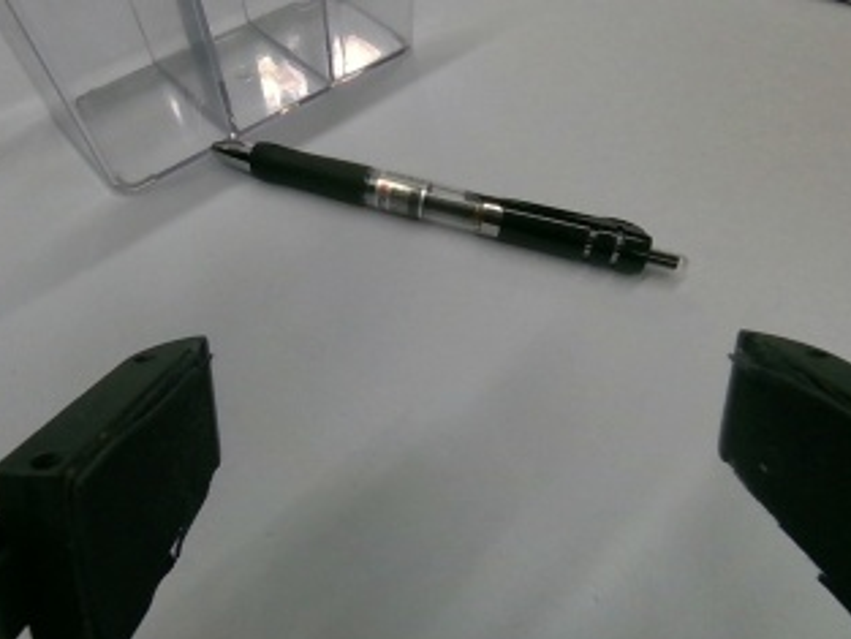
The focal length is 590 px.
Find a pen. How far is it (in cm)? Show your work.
Position in the image: (602, 240)
Endpoints: (213, 144), (680, 260)
Size in the image = sqrt((680 - 213)^2 + (260 - 144)^2) = 481 px
True size: about 15.0 cm
Depth = focal length * true size / size in the image = 590 * 15.0 / 481 = 18.4 cm
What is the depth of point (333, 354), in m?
0.16
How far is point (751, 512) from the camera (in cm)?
13.6
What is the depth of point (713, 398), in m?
0.15
